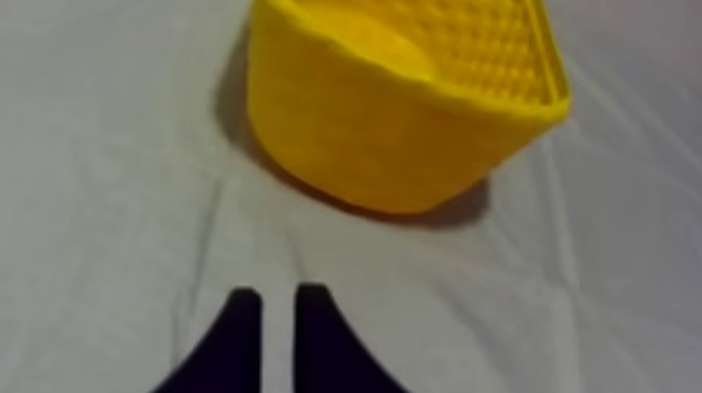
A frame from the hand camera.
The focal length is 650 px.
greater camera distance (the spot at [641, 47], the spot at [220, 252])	the spot at [641, 47]
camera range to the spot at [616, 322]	39.7 cm
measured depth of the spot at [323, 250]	34.1 cm
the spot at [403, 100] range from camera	29.0 cm
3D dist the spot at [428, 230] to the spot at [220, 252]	12.8 cm
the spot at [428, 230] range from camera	38.1 cm
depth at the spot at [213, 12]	43.1 cm
